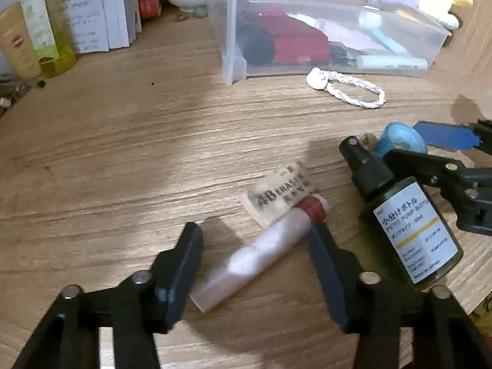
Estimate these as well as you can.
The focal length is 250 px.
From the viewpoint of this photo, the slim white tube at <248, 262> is 11 cm away.
